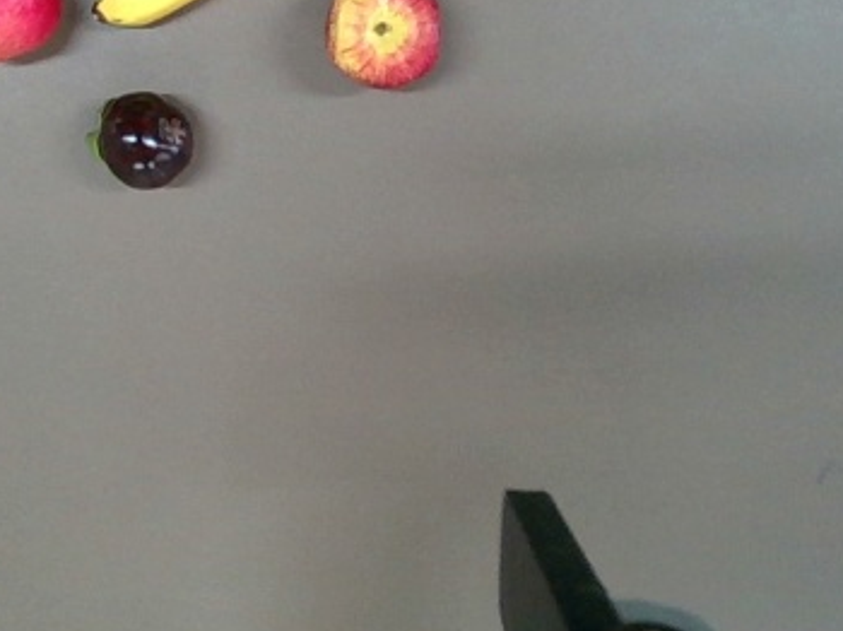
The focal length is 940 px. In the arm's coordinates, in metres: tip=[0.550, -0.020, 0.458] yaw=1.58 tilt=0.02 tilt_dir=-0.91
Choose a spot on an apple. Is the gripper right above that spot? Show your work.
Apple: at (381, 32)
Going straight down, the gripper lands at: (281, 209)
Error right in the image ≈ 0.063 m
Error up in the image ≈ 0.112 m
Image right, in the arm's axes = (cos(yaw), sin(yaw)) = (cos(1.58), sin(1.58)) = (-0.009, 1.000)
Image up, in the arm's axes = (-sin(yaw), cos(yaw)) = (-1.000, -0.009)
Move = error right × image right + error up × image up = 0.063 × (-0.009, 1.000) + 0.112 × (-1.000, -0.009) = (-0.113, 0.062) m
Target = tip + move = (0.550, -0.020) + (-0.113, 0.062) = (0.437, 0.042) m
Length of the move = √((-0.113)² + 0.062²) = 0.129 m
Lined up (within 0.02 m)? 0.129 ≥ 0.02, so no
